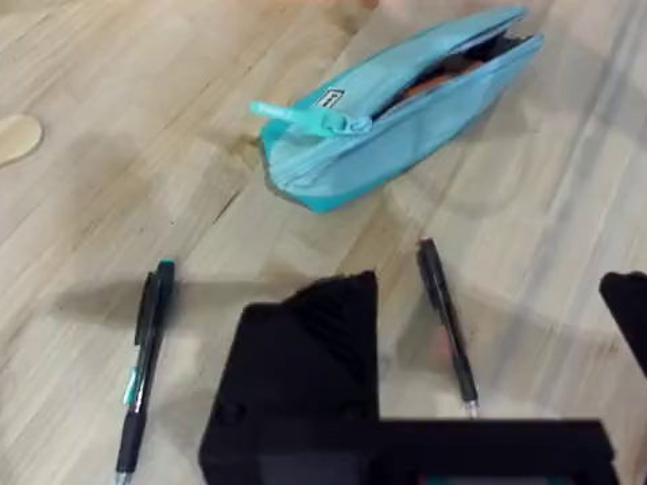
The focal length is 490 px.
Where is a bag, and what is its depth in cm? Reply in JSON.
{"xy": [357, 132], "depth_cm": 28.8}
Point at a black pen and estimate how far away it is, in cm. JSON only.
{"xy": [159, 280], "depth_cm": 31.4}
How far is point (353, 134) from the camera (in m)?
0.29
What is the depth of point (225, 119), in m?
0.36
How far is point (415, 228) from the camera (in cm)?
39.4
